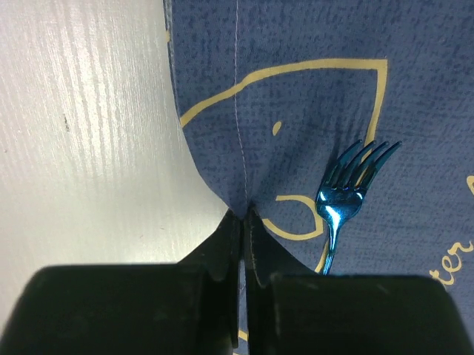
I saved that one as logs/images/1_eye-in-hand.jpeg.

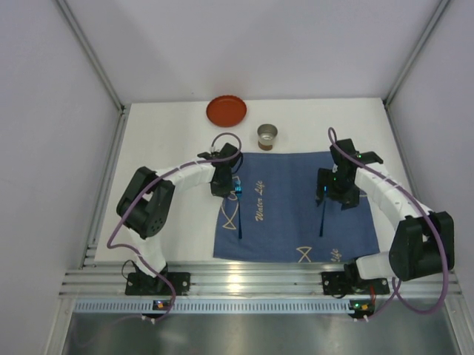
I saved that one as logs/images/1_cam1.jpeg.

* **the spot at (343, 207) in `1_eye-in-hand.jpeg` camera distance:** 143 mm
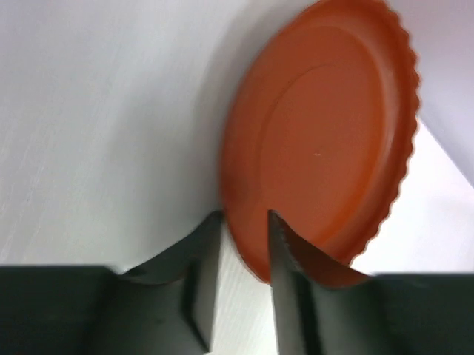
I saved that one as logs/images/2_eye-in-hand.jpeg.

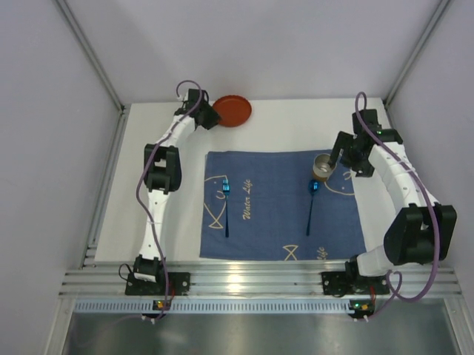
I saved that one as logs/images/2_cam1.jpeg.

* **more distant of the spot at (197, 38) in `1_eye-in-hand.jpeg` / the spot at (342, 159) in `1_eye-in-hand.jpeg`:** the spot at (342, 159) in `1_eye-in-hand.jpeg`
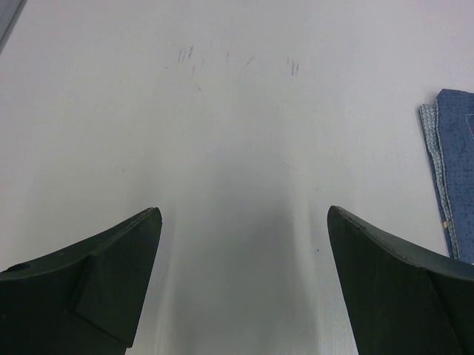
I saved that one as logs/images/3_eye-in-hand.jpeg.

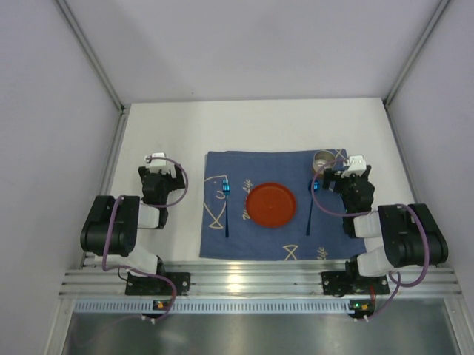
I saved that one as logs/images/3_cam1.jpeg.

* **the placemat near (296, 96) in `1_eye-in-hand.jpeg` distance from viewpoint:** 117 mm
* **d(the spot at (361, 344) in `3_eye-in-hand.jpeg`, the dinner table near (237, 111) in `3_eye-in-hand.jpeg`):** 168 mm
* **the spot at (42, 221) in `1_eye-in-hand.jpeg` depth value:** 148 mm
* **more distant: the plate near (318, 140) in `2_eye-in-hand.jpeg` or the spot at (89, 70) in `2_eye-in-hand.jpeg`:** the plate near (318, 140) in `2_eye-in-hand.jpeg`
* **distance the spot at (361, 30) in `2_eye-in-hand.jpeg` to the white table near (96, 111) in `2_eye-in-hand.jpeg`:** 157 mm
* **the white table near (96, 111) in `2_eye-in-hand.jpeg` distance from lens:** 99 mm
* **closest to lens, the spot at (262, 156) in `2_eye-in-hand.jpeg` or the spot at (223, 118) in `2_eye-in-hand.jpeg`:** the spot at (223, 118) in `2_eye-in-hand.jpeg`
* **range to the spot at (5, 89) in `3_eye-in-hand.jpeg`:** 236 mm
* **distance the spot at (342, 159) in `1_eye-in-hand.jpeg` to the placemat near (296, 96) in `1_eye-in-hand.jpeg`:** 38 mm
